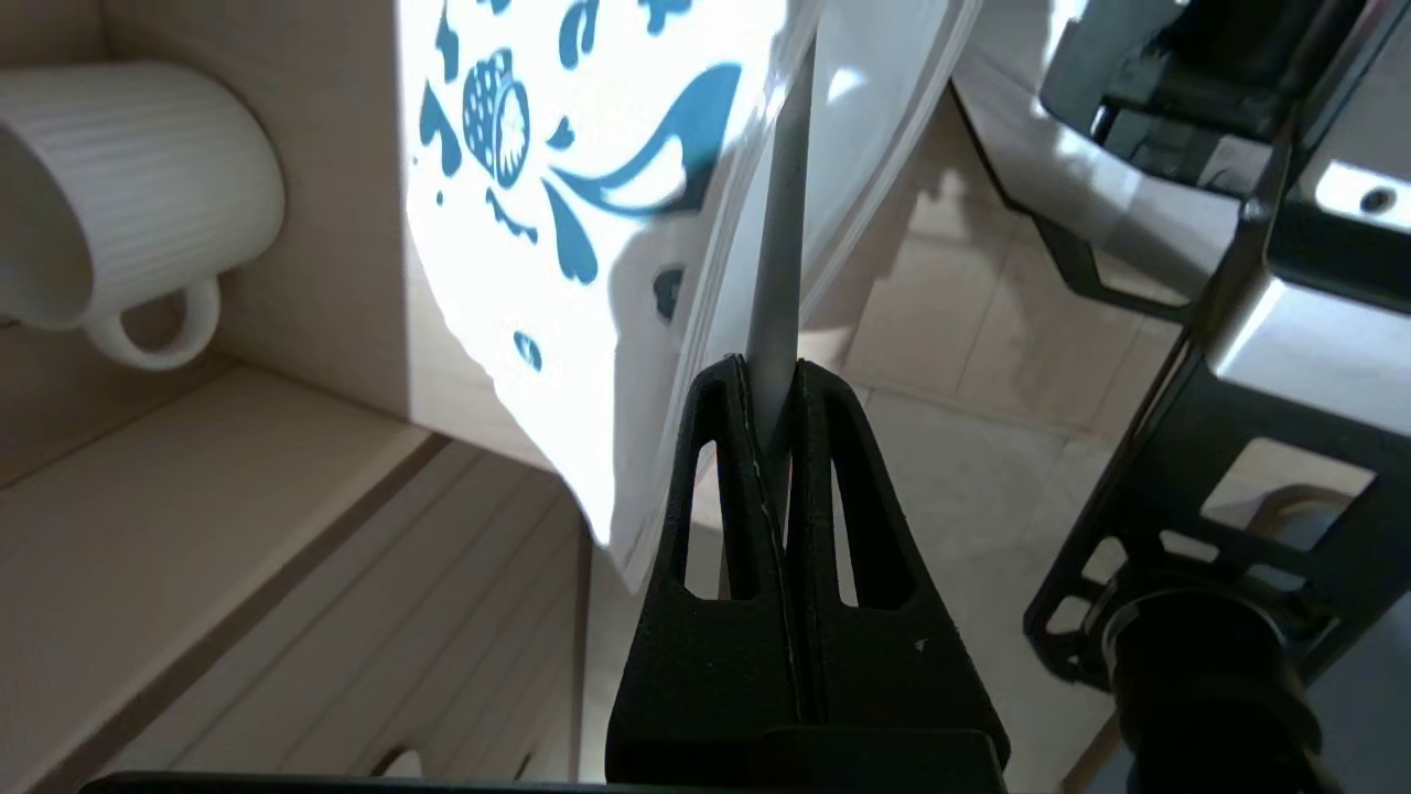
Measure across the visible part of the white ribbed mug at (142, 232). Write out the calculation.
Real size ~ 12.7 cm
Endpoints: (142, 62), (142, 368)
Size in the image = 368 - 62 = 306 px
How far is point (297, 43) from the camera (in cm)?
29.4
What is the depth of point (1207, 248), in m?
0.668
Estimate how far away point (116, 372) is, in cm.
34.9
